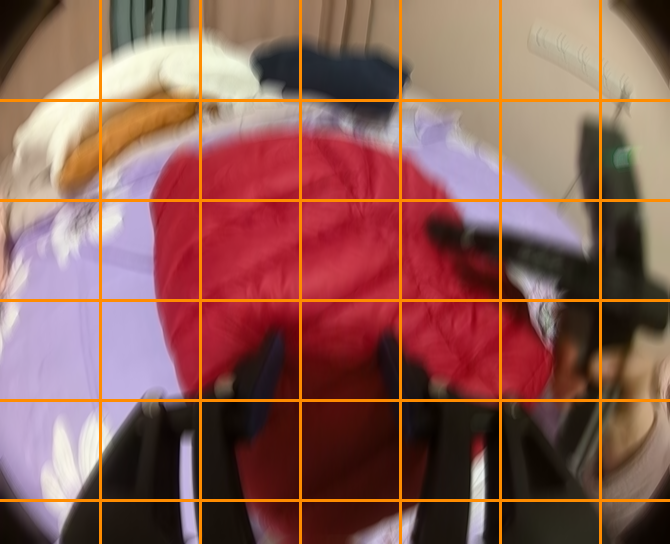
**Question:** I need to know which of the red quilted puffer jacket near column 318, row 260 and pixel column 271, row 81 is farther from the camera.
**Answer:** Pixel column 271, row 81

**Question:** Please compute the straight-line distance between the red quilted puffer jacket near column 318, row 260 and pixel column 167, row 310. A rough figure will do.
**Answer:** 98 millimeters

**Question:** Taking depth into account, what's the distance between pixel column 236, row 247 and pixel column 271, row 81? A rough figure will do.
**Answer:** 503 millimeters

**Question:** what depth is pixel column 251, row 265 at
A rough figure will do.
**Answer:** 122 millimeters

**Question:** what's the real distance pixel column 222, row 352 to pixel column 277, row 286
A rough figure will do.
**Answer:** 43 millimeters

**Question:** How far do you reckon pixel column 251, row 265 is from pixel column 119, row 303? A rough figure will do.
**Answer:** 223 millimeters

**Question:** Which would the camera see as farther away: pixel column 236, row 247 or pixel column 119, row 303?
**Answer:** Pixel column 119, row 303

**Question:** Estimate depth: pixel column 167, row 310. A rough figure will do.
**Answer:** 130 millimeters

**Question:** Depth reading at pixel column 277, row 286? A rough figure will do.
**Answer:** 115 millimeters

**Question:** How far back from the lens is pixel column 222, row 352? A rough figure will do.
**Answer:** 113 millimeters

